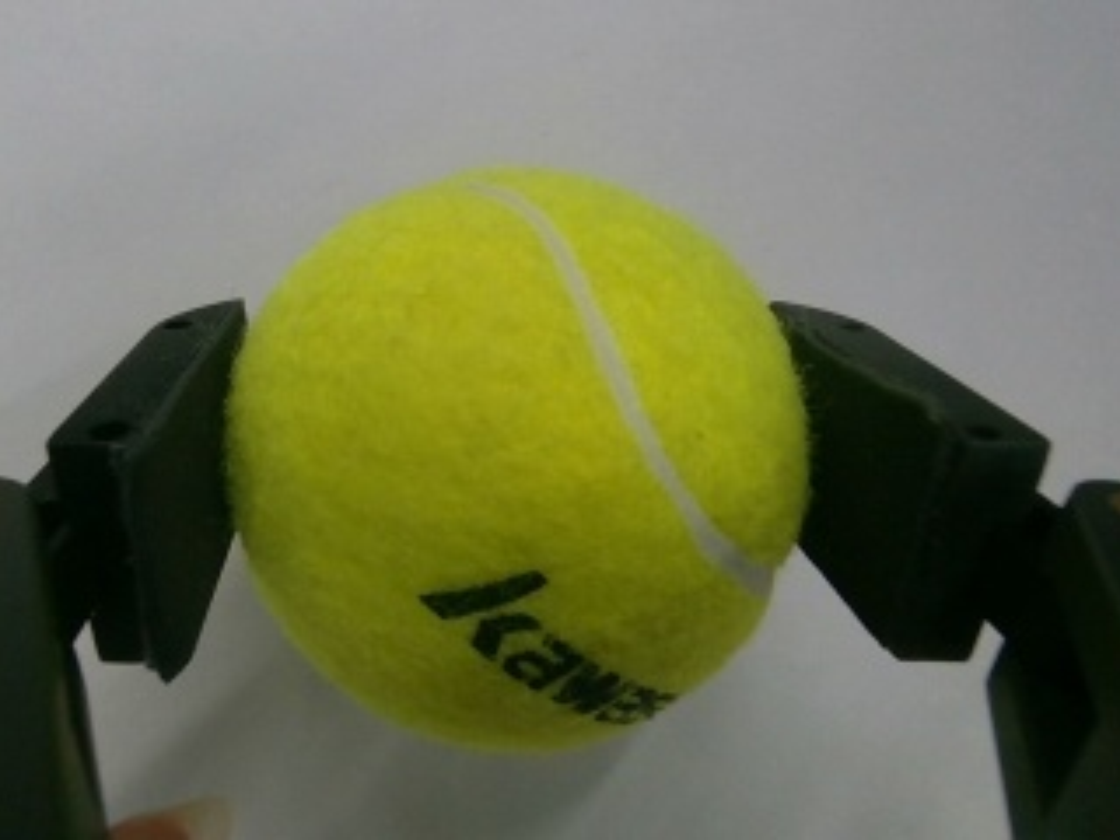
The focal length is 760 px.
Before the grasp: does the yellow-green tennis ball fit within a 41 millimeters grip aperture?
Nope
